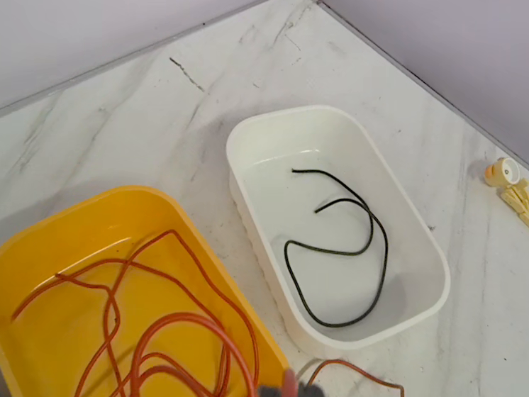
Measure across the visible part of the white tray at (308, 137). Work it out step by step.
Actual size ~ 24.2 cm
Opposite edges: (289, 109), (384, 337)
Size in the image = sqrt((384 - 289)**2 + (337 - 109)**2) = 247 px
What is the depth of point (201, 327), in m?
0.427
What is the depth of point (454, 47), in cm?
73.5
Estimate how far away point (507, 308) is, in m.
0.513
